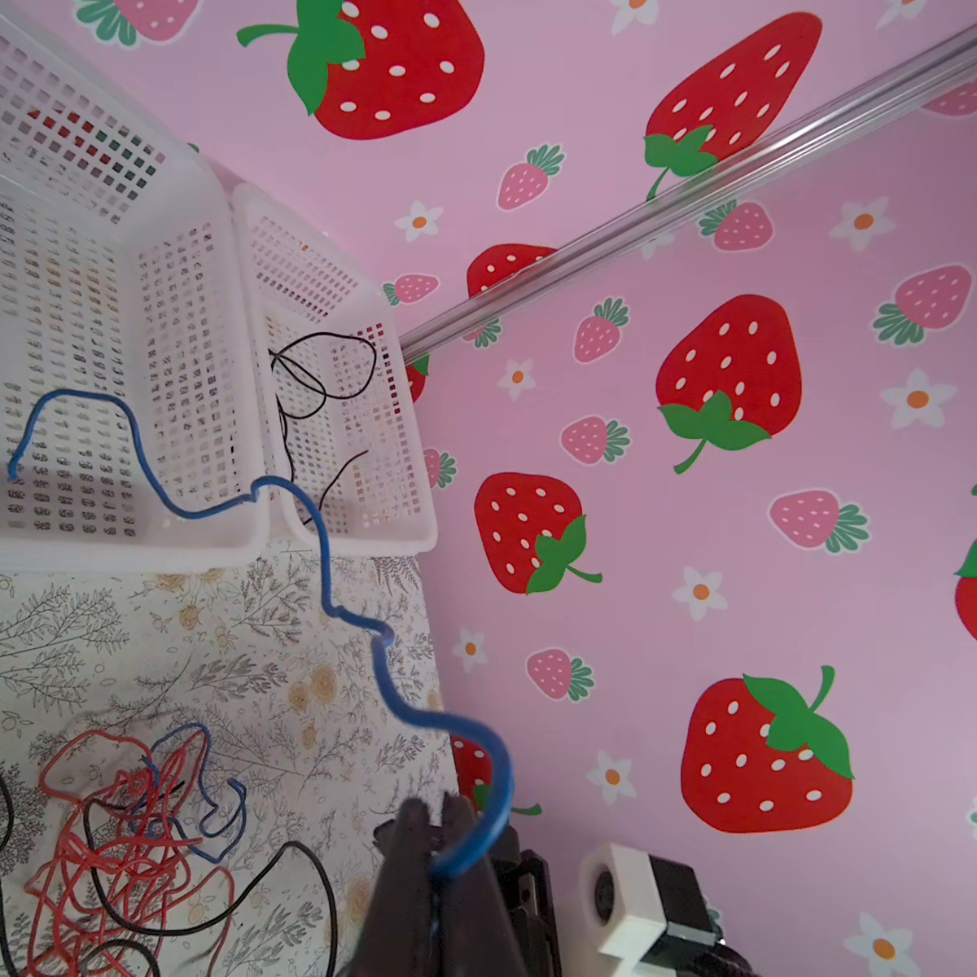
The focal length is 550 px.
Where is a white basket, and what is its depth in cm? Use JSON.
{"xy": [309, 293], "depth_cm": 68.3}
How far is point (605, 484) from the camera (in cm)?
76.4
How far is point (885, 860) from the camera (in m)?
0.581
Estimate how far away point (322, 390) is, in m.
0.715
